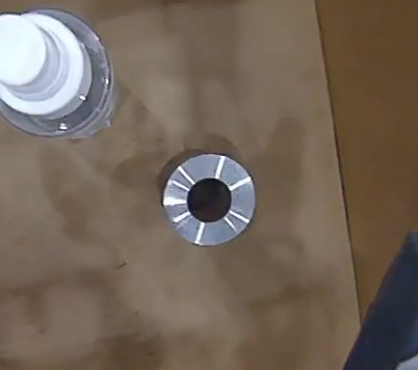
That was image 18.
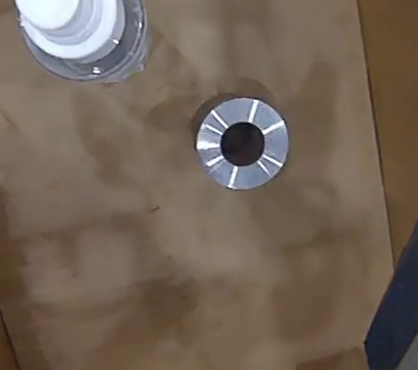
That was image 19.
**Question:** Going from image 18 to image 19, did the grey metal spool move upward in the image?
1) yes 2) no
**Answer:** 1) yes

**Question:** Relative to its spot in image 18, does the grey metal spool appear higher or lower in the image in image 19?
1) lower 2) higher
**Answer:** 2) higher

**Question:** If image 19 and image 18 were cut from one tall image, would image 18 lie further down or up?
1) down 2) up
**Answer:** 2) up

